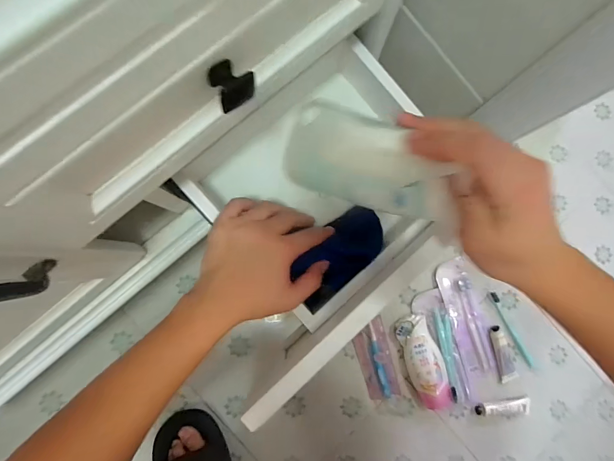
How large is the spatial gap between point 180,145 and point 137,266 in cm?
23.5

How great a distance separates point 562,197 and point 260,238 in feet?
2.206

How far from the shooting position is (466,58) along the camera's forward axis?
16.12 inches

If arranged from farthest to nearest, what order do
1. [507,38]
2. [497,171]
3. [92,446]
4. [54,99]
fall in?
[507,38]
[92,446]
[497,171]
[54,99]

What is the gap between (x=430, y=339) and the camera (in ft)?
2.070

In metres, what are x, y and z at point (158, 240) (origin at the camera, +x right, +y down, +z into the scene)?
(-0.186, 0.013, 0.464)

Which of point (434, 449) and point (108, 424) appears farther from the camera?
point (434, 449)

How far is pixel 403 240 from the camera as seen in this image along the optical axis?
1.237ft

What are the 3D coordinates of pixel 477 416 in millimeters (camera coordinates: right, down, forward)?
(326, 355, 647)

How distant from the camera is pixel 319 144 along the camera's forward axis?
257 mm

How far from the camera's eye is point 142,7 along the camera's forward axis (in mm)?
161

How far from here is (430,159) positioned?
22.0 centimetres

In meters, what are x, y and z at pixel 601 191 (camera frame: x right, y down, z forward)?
(0.624, -0.082, 0.697)

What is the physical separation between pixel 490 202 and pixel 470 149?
0.038m

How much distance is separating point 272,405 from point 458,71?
1.401 feet

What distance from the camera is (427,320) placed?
0.659 metres

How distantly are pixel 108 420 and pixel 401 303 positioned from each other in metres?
0.504

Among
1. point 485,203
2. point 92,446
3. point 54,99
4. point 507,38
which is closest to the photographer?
point 54,99

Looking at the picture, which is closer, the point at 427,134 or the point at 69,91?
the point at 69,91

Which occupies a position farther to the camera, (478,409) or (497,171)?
(478,409)

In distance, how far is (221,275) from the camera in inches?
13.76

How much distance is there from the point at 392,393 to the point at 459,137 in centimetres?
58.1

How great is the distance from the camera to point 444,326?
64.0cm
